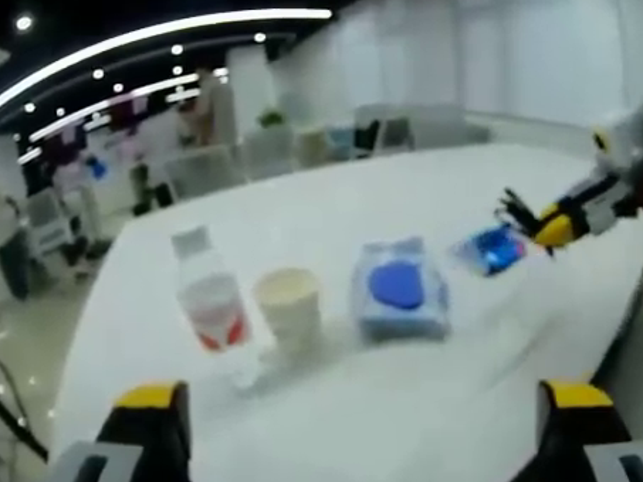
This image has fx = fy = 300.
[request] Of the two, the small blue packet at (491, 248) and the paper cup at (288, 308), which one is farther back?
[reply] That would be the small blue packet.
[request] Tell which is farther away: the white round table at (366, 435) or the blue-and-white wipes pack at (398, 287).
[reply] The blue-and-white wipes pack sits farther back.
[request] Wider than 2 inches? I mean the paper cup at (288, 308). Write 1 for yes and 0 for no.
[reply] 1
